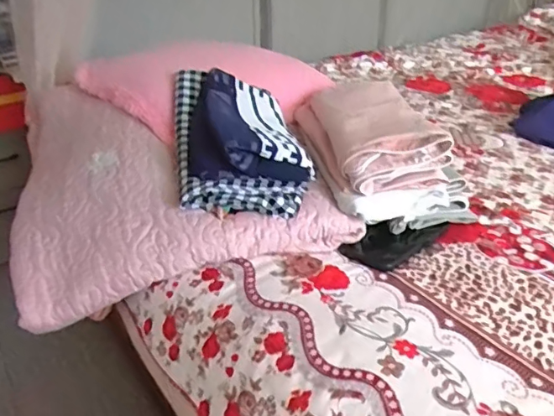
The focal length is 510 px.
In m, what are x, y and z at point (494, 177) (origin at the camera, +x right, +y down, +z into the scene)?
(0.355, -0.050, 0.826)

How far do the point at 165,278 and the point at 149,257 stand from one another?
3.2cm

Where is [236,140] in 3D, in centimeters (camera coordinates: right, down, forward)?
(-4.8, -7.9, 59.3)

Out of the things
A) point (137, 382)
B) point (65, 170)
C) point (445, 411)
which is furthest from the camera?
point (137, 382)

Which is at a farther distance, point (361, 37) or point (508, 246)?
point (361, 37)

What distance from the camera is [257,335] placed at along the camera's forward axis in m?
0.510

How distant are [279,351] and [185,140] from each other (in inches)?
12.56

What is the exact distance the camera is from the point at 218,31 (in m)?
1.433

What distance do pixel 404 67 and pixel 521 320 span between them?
0.998m

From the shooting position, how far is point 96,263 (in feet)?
1.969

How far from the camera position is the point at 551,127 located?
94.1cm

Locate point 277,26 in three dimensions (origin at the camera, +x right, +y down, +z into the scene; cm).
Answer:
(0.1, -59.8, 166.8)

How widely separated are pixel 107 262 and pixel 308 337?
25.9 centimetres

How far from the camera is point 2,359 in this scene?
1191 mm

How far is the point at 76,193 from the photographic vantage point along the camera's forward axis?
0.642 meters

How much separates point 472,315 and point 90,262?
438 millimetres

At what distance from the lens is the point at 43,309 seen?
0.594m

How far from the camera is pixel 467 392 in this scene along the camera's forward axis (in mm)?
445

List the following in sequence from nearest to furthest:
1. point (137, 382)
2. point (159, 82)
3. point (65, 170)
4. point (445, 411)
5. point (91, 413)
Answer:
point (445, 411), point (65, 170), point (159, 82), point (91, 413), point (137, 382)

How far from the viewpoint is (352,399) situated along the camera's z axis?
0.435m

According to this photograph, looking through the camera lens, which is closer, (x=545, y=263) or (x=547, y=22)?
(x=545, y=263)

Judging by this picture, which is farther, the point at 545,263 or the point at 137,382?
the point at 137,382

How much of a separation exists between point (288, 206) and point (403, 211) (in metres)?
0.150
